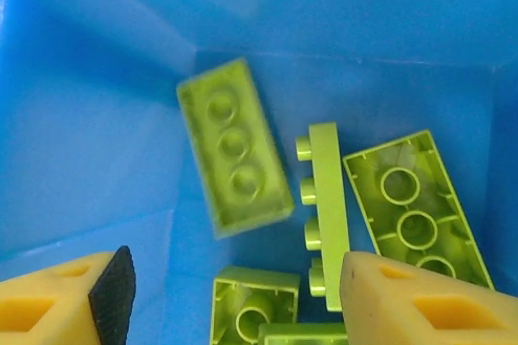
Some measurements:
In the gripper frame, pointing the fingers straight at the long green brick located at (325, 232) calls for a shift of 3.1 cm right and 2.2 cm down.
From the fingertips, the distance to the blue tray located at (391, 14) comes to 8.5 cm.
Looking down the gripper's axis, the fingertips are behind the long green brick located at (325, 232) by 4.0 cm.
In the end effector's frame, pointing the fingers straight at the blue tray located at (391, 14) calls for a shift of 4.6 cm right and 4.8 cm up.
